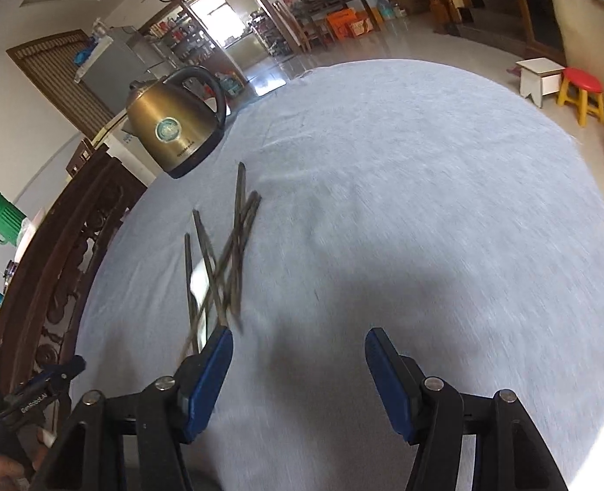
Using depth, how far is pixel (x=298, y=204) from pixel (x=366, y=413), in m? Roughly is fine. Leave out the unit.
0.19

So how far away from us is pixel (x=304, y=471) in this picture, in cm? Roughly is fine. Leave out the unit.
12

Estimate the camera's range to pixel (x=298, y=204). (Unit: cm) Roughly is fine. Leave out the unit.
26

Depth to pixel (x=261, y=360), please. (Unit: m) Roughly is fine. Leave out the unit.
0.18

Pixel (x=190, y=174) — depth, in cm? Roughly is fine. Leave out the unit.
48

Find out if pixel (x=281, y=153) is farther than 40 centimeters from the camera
No.

